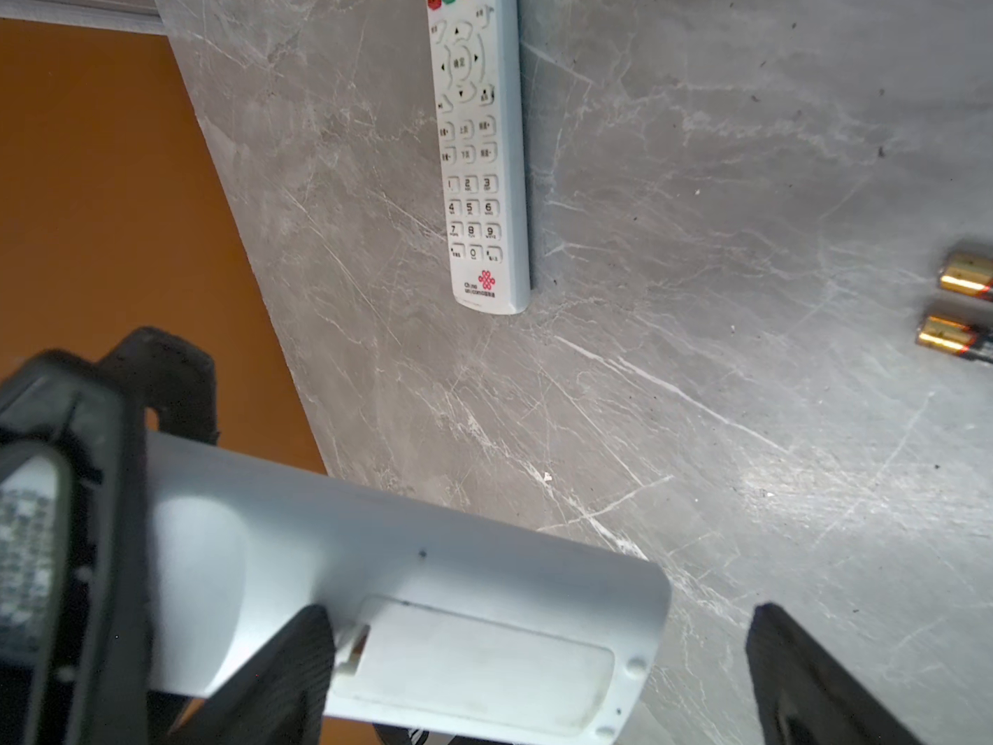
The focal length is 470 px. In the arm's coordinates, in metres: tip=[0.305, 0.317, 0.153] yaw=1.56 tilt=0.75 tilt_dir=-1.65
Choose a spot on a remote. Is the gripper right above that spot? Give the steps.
Remote: at (475, 100)
Where the gripper would land: (775, 386)
Gap right in the image ≈ -0.145 m
Gap up in the image ≈ 0.098 m
Image right, in the arm's axes = (cos(yaw), sin(yaw)) = (cos(1.56), sin(1.56)) = (0.011, 1.000)
Image up, in the arm's axes = (-sin(yaw), cos(yaw)) = (-1.000, 0.011)
Move = gap right · image right + gap up · image up = -0.145 · (0.011, 1.000) + 0.098 · (-1.000, 0.011) = (-0.100, -0.144) m
Goal = tip + move = (0.305, 0.317) + (-0.100, -0.144) = (0.205, 0.173) m
Length of the move = √((-0.100)² + (-0.144)²) = 0.175 m
Lined up (within 0.02 m)? 0.175 ≥ 0.02, so no
